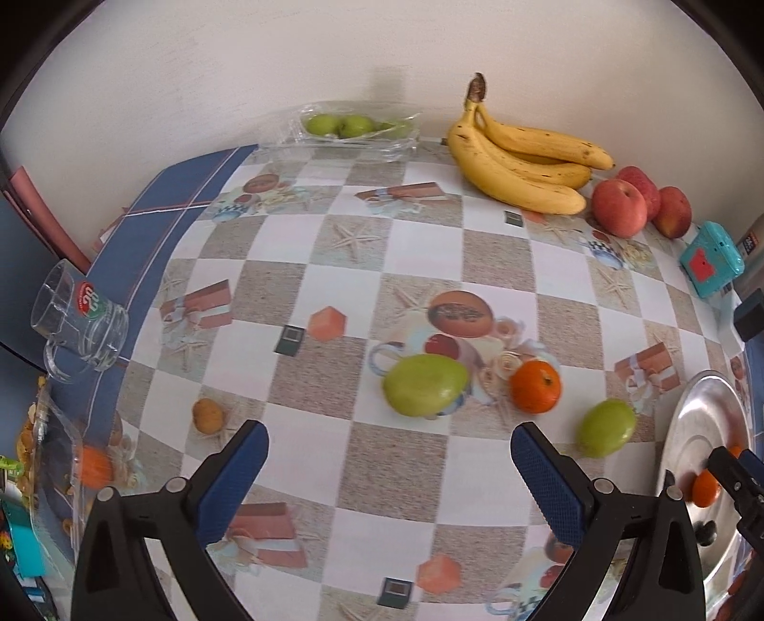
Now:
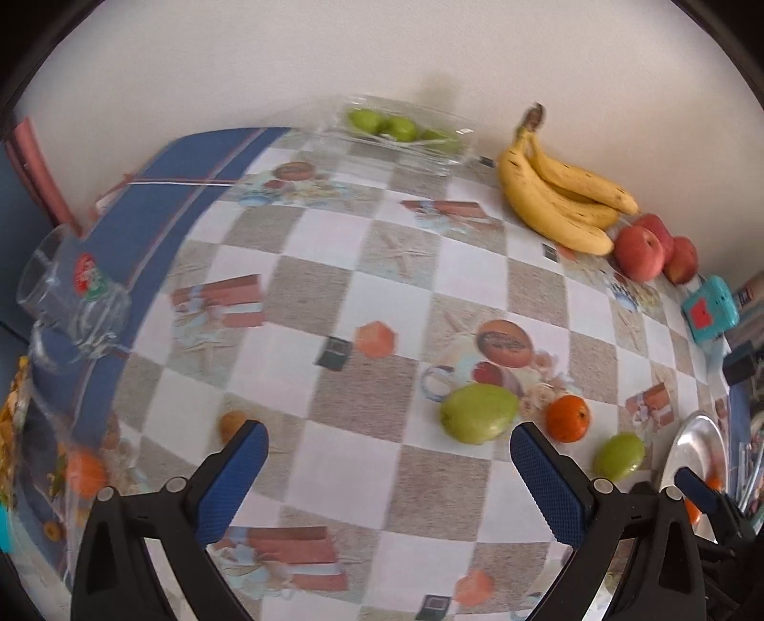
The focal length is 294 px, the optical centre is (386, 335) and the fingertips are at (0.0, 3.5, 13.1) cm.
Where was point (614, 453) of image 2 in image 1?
[598, 423]
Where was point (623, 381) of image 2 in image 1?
[610, 344]
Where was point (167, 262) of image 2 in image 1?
[157, 281]
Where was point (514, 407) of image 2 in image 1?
[468, 377]
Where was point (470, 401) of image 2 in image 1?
[406, 371]
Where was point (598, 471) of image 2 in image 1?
[578, 445]
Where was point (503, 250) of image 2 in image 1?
[459, 222]
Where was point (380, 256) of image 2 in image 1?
[332, 247]
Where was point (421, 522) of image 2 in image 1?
[375, 499]
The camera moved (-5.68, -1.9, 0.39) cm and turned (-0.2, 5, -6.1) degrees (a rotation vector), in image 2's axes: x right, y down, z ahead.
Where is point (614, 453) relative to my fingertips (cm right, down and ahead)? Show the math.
Match in image 1: (598, 423)
Lens distortion: too large to triangulate
Depth by eye ≈ 16.3 cm
Right of the camera ≈ 17.6 cm
Down from the camera ≈ 9.1 cm
From the fingertips = (right, down, depth) − fingertips = (17.6, 9.1, 16.3) − (0.0, 3.5, 13.1) = (17.6, 5.6, 3.2) cm
Between the fingers? no
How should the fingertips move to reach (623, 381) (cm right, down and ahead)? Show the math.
Match in image 1: (610, 344)
Lens distortion: too large to triangulate
Depth by eye ≈ 21.8 cm
Right of the camera ≈ 23.5 cm
Down from the camera ≈ 4.6 cm
From the fingertips = (right, down, depth) − fingertips = (23.5, 4.6, 21.8) − (0.0, 3.5, 13.1) = (23.5, 1.1, 8.7) cm
Between the fingers? no
